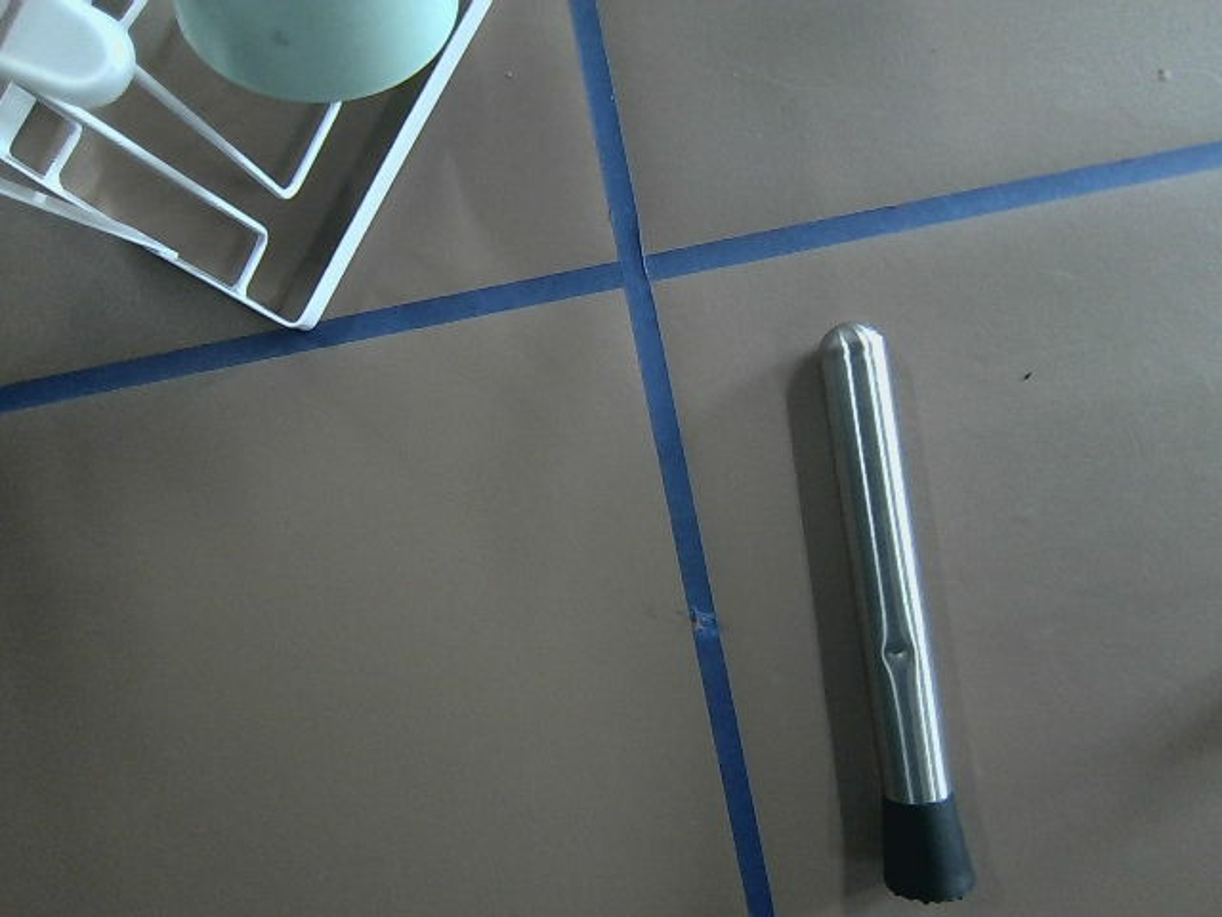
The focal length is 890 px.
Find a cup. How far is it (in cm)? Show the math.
Position in the image: (287, 48)
Endpoints: (195, 50), (438, 50)
Size in the image = 438 - 195 = 243 px
Actual size ≈ 6.2 cm
Depth = focal length × actual size / size in the image = 890 × 6.2 / 243 = 22.7 cm
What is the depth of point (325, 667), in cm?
33.6
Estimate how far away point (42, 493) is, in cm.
33.3
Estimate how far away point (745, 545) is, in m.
0.34
